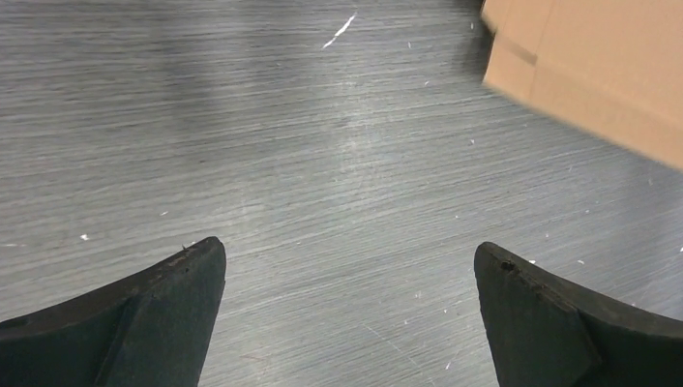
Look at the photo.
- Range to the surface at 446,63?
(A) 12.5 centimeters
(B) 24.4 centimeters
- B
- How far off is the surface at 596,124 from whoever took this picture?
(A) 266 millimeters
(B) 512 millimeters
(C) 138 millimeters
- A
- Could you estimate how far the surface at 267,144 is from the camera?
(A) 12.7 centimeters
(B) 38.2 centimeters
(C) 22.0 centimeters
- C
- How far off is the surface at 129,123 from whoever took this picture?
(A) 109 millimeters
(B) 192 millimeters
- B
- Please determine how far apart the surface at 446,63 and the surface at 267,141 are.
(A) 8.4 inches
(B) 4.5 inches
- B
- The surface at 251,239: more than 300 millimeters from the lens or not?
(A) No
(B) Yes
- A
